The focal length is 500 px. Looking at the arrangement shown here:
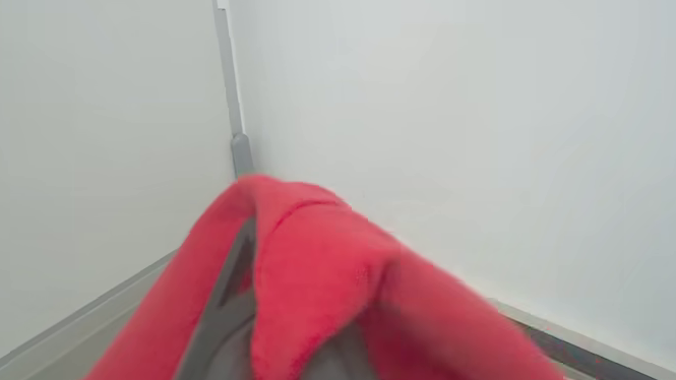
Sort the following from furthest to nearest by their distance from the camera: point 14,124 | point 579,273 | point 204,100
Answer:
point 204,100 > point 579,273 > point 14,124

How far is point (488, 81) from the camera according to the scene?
2.250 feet

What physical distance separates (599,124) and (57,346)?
0.831 meters

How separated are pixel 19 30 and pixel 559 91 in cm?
67.7

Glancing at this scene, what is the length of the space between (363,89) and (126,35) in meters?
0.375

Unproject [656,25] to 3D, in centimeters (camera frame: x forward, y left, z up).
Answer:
(55.2, -32.4, 16.9)

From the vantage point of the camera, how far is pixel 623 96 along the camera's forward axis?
599 millimetres

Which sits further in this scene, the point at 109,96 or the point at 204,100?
the point at 204,100

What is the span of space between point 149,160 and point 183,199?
4.24 inches

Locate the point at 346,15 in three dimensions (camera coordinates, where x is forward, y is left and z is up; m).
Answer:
(0.769, -0.009, 0.267)

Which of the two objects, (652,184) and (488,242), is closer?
(652,184)

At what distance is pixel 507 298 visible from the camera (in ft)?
2.670

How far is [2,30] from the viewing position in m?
0.571

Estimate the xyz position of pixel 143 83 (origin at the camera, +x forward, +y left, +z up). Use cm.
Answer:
(75.9, 30.9, 16.9)

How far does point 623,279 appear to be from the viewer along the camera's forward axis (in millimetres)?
694

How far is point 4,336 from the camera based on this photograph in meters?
0.679

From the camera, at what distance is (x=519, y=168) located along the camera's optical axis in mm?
713

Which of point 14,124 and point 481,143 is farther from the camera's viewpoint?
point 481,143

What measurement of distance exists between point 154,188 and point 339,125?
338 mm

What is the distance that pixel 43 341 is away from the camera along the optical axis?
2.389ft

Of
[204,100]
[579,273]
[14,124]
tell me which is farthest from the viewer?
[204,100]

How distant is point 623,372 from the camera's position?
742mm

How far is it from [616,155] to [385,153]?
0.327 metres
